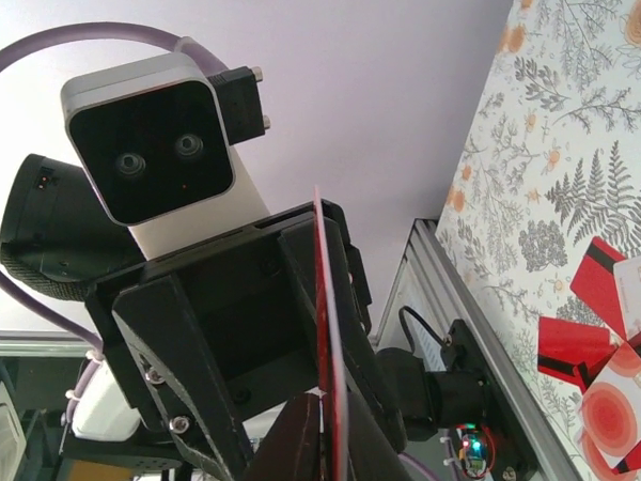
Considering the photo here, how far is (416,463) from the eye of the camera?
0.657 m

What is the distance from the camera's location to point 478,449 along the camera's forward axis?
0.489 m

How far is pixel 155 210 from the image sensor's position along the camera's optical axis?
0.148m

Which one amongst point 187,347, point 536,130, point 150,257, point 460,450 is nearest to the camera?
point 187,347

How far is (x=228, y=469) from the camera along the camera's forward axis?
10.3 cm

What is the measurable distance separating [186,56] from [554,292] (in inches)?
15.60

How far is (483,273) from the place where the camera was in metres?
0.547

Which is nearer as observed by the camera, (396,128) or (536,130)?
(536,130)

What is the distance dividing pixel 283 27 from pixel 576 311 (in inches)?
17.44

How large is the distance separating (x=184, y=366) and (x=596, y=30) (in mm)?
441

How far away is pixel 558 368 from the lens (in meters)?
0.412

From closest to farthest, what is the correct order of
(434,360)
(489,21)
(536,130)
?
(536,130) < (489,21) < (434,360)

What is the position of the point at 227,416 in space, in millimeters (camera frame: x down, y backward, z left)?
(42, -109, 22)

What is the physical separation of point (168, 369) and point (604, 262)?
0.368m

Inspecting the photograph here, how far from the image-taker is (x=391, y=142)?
661mm

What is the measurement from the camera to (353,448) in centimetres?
6.5

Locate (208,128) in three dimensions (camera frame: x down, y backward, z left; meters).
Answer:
(-0.034, -0.142, 0.034)

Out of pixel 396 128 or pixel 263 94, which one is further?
pixel 396 128

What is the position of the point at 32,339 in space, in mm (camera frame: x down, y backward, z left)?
(168, -772, 490)

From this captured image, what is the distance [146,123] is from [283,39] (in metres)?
0.477

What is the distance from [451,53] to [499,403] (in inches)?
16.94

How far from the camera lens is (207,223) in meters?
0.174
